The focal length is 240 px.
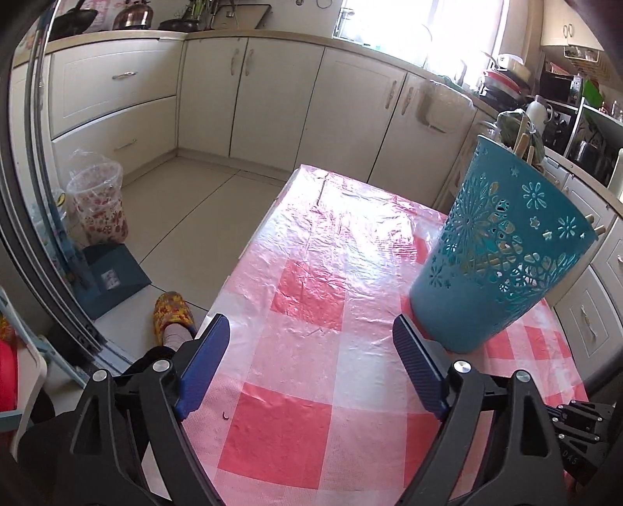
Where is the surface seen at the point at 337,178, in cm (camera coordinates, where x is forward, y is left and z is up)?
(36.1, -4.4, 11.7)

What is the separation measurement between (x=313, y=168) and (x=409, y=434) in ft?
1.17

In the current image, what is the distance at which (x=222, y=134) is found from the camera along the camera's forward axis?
1.10 metres

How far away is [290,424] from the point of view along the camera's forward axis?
11.0cm

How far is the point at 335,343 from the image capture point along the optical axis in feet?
0.52

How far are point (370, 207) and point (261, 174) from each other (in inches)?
40.72

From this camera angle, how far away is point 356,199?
32.4 cm

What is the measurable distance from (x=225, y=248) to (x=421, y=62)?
61.53 inches

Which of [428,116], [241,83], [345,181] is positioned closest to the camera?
[345,181]

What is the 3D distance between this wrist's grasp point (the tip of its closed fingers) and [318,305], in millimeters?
51

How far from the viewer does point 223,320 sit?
108mm

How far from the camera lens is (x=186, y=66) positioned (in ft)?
2.78

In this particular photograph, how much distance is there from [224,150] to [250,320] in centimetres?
124.6

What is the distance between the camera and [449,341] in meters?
0.17

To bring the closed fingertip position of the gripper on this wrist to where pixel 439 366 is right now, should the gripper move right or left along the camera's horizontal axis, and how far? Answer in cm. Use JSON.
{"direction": "right", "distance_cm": 4.8}

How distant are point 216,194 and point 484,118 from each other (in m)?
1.32

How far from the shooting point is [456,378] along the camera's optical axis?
0.205 ft

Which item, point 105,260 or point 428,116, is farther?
point 428,116

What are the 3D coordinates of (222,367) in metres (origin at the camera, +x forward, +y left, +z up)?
(0.123, 0.051, -0.068)

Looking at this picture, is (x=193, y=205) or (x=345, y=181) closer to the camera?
(x=345, y=181)

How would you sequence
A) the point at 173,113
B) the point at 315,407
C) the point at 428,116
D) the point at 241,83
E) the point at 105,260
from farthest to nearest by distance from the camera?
the point at 173,113, the point at 241,83, the point at 428,116, the point at 105,260, the point at 315,407

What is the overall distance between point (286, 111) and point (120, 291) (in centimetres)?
99.7

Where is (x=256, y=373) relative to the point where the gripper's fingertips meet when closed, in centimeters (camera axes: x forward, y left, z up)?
(-0.3, 3.2, -3.8)

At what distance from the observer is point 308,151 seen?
1.09m

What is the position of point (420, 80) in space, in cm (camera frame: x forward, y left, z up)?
(75.3, -47.9, 74.5)

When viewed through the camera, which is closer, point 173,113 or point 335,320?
point 335,320

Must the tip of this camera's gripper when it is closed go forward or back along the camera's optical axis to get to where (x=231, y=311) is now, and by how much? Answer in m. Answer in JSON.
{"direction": "forward", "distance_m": 0.023}
